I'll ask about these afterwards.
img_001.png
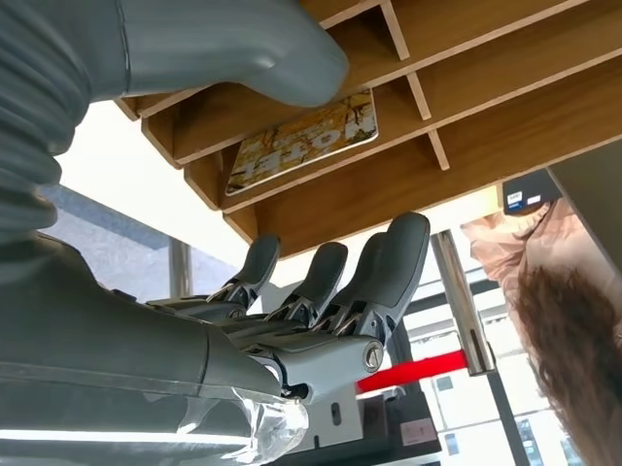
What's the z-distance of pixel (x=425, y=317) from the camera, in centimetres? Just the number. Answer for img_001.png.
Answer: 306.0
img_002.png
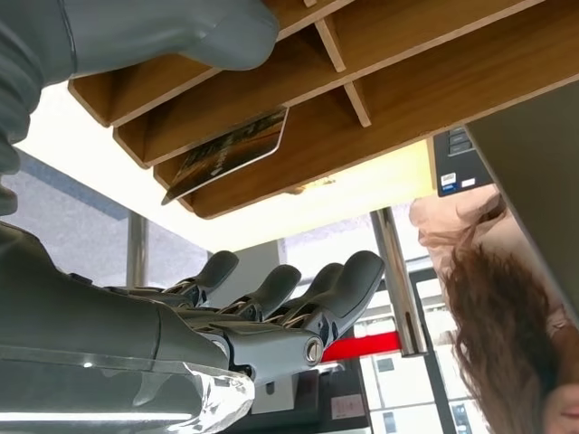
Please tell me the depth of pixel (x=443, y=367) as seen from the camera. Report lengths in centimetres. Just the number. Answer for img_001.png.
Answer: 96.5
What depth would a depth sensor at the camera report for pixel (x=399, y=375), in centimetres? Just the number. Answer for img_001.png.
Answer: 99.7
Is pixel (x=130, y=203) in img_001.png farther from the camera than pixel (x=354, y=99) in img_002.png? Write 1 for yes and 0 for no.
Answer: 1
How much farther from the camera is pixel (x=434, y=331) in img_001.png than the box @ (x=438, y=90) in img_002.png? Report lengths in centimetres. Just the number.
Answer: 286.9
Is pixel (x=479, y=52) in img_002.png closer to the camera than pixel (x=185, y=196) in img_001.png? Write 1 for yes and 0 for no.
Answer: 1
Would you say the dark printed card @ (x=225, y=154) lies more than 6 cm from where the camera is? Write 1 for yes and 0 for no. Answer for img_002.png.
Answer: 1
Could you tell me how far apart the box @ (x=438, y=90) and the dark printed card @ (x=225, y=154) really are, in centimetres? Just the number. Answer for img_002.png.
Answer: 8.9
